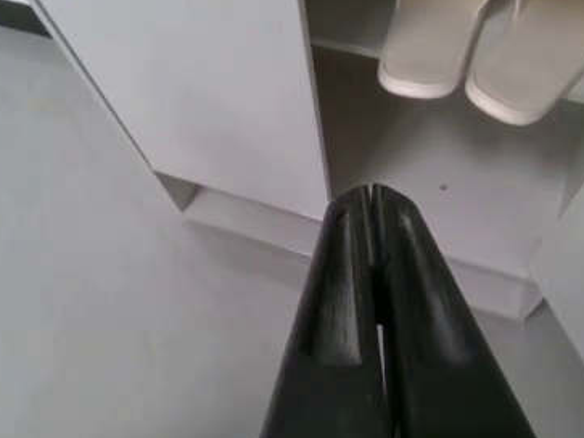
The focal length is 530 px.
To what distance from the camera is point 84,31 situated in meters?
0.543

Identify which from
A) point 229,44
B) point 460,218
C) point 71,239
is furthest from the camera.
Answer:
point 71,239

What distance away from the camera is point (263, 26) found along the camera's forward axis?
0.444 meters

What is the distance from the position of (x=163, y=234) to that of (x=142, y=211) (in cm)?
6.2

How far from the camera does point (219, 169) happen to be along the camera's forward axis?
709mm

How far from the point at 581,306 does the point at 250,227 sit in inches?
20.13

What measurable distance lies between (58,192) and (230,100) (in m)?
0.568

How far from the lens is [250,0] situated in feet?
1.391

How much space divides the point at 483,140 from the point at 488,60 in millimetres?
272

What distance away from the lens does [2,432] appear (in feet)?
2.737

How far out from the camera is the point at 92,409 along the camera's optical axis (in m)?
0.823

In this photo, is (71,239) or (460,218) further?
(71,239)

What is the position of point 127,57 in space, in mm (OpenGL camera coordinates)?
(-166, 165, -556)

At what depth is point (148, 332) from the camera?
33.69 inches

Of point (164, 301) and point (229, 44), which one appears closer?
point (229, 44)

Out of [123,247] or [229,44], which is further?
[123,247]

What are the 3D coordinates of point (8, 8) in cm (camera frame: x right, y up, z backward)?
(-57.4, 42.8, -112.8)

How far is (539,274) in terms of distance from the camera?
0.608 m

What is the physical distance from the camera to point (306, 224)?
2.783 ft

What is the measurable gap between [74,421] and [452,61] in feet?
2.435

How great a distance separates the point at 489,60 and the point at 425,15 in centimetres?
7.9

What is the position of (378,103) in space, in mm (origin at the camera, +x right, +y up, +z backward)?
(129, 170, -775)

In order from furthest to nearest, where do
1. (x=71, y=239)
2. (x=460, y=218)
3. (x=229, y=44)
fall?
1. (x=71, y=239)
2. (x=460, y=218)
3. (x=229, y=44)
